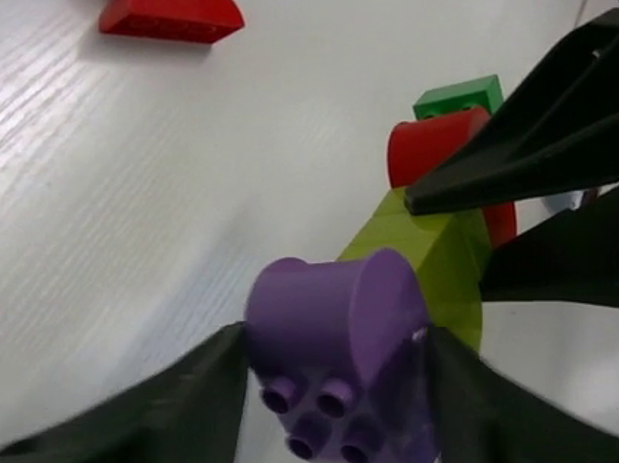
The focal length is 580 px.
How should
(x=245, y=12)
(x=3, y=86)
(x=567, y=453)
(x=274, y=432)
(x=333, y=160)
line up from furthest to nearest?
(x=333, y=160)
(x=245, y=12)
(x=274, y=432)
(x=3, y=86)
(x=567, y=453)

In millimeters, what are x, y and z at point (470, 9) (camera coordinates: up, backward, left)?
(195, -510, -141)

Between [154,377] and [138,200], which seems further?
[138,200]

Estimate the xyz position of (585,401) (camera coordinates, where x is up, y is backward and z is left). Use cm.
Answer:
(-16.6, -53.6, -27.0)

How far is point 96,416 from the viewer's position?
90mm

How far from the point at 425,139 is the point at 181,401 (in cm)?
14.1

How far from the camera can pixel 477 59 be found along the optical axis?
50.5cm

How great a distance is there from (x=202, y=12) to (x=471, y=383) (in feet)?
0.80

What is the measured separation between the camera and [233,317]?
0.31m

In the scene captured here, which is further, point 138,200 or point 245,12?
point 245,12

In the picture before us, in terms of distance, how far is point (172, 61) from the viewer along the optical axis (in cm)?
31.0

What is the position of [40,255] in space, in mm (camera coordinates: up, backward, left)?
(-10, -253, 112)

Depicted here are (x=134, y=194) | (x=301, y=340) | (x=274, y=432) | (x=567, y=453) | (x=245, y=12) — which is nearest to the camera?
(x=567, y=453)

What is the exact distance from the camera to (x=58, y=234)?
0.26 m

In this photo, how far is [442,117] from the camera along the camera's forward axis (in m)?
0.21

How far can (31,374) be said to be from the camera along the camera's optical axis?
242 millimetres

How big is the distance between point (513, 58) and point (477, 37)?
0.06 metres

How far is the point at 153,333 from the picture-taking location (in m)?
0.28

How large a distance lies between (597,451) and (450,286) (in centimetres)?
10.7

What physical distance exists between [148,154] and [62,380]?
0.368ft

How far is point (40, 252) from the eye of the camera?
0.25 meters

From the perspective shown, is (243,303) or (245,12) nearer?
(243,303)
